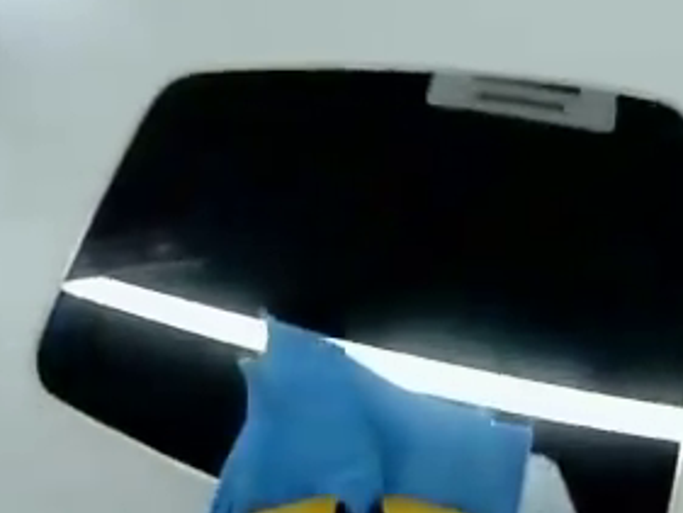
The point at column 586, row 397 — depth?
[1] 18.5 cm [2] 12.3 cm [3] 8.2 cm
2
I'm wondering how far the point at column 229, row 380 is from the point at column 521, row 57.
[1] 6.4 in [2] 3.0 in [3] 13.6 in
1
